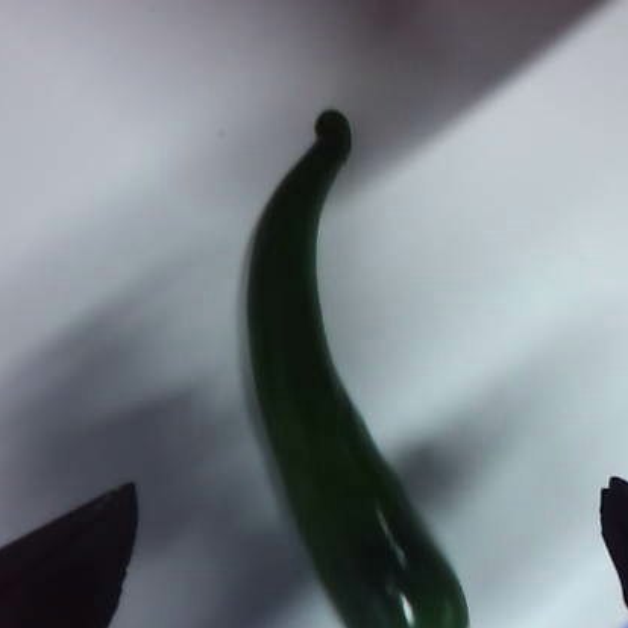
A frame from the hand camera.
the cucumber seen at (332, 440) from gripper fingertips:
4.7 cm.
